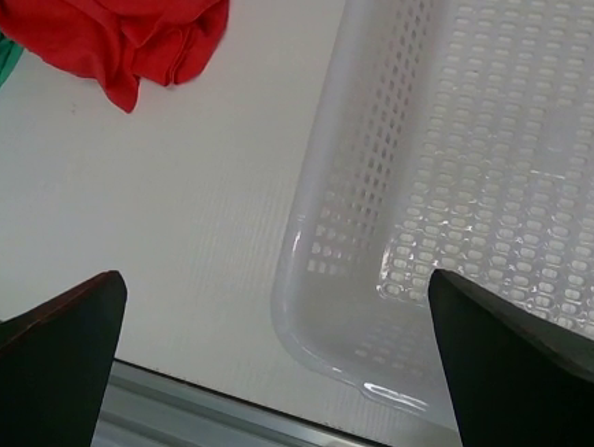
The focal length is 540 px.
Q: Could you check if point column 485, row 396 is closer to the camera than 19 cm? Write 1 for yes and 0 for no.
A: 1
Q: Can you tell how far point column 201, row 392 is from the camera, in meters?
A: Approximately 0.411 m.
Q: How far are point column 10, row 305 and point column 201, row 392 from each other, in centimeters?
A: Approximately 20.6 cm.
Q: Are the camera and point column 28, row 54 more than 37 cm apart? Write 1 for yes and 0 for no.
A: 1
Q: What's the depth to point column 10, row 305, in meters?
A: Approximately 0.476 m.
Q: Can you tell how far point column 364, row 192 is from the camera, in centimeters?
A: Approximately 34.4 cm.
